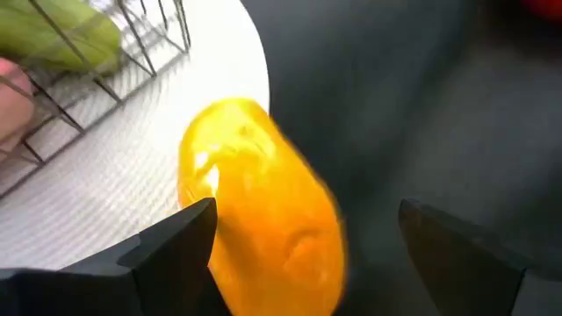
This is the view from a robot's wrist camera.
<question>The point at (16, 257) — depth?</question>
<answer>Approximately 15.3 cm</answer>
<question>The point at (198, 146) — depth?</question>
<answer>Approximately 12.8 cm</answer>
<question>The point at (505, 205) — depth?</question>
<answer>Approximately 16.7 cm</answer>
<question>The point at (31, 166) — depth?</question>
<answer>Approximately 17.2 cm</answer>
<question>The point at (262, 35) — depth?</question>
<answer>Approximately 21.4 cm</answer>
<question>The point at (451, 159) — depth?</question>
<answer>Approximately 17.8 cm</answer>
